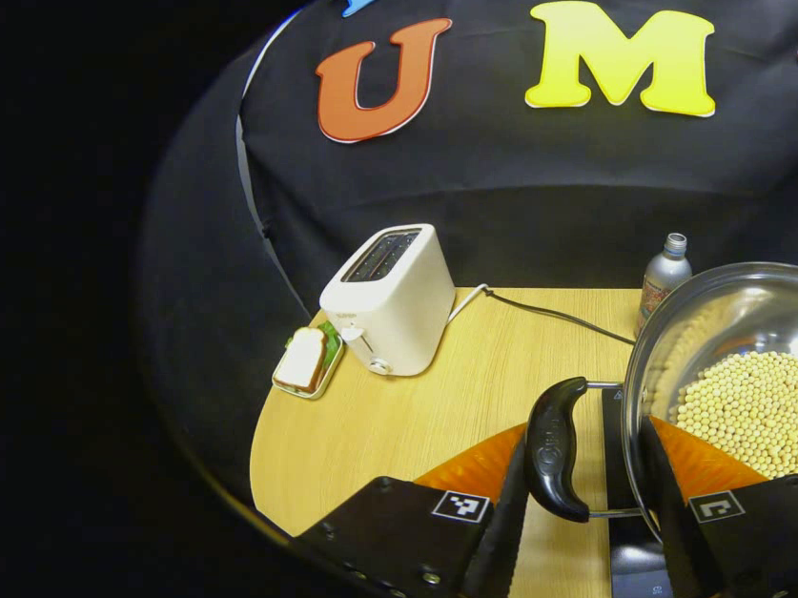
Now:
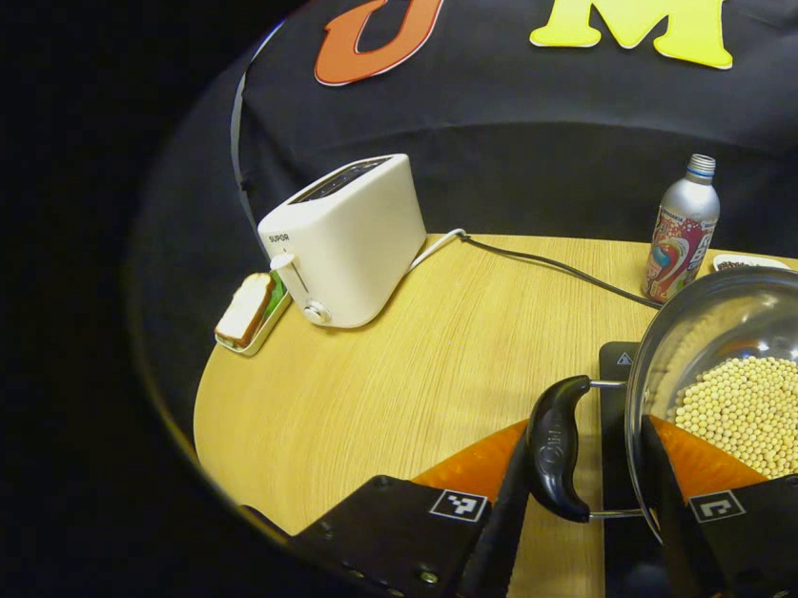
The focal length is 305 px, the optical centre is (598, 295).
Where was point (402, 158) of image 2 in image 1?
[430, 230]
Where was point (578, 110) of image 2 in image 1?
[575, 172]
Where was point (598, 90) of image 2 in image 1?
[591, 152]
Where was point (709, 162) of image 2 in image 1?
[681, 242]
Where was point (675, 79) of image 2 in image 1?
[662, 132]
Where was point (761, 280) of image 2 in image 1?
moved
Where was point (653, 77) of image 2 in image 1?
[641, 132]
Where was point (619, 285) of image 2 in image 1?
[617, 331]
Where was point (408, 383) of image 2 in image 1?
[463, 417]
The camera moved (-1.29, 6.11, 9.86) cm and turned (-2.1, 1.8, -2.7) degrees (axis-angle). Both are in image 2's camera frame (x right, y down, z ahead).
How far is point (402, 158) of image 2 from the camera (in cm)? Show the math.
In image 1: (430, 230)
Lens distortion: too large to triangulate
Depth ≈ 29.7 cm
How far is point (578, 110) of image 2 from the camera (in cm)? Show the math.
In image 1: (575, 172)
Lens distortion: too large to triangulate
Depth ≈ 40.2 cm
